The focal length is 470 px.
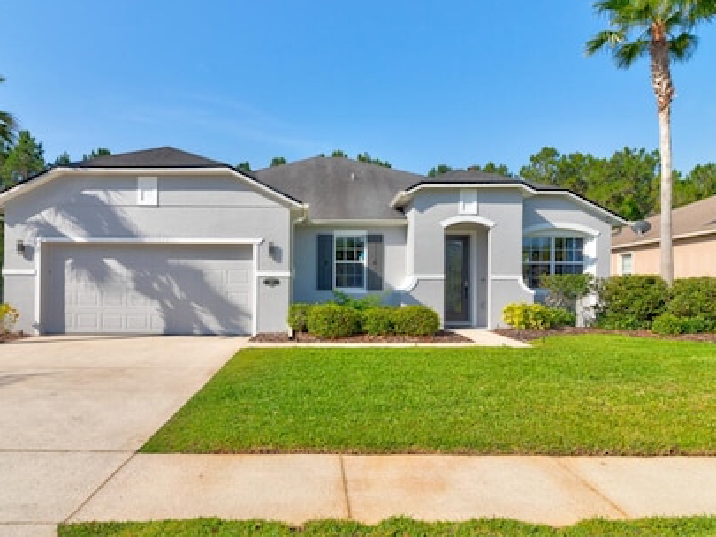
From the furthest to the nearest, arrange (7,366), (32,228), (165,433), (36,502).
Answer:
1. (32,228)
2. (7,366)
3. (165,433)
4. (36,502)

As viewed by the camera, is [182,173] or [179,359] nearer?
[179,359]

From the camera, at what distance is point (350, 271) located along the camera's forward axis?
563 inches

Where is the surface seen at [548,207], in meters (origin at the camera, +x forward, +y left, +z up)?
(14.70, -5.60, 1.77)

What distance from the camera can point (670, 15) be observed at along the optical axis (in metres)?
14.5

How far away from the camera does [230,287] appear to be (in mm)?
12095

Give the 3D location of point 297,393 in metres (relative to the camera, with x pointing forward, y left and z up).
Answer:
(5.84, 0.78, -1.58)

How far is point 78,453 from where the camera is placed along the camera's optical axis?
383 centimetres

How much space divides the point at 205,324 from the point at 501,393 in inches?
327

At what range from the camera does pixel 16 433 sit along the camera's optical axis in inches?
167

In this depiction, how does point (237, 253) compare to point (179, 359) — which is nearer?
point (179, 359)

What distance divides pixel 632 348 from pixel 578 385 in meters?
4.12

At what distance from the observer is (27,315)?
1125cm

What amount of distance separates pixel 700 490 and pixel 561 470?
35.9 inches

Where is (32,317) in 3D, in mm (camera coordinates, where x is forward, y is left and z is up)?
(11264, 8257, -1233)

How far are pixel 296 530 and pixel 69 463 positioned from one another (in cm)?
218

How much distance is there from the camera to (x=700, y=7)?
1447 centimetres

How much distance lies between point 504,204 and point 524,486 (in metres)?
11.0

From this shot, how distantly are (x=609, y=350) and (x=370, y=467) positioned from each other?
758 cm

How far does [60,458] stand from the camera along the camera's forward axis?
371 cm

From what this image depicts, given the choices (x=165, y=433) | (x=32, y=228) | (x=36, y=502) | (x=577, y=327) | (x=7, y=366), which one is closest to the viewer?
(x=36, y=502)

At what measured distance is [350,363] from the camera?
26.1 feet

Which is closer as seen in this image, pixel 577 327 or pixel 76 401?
pixel 76 401
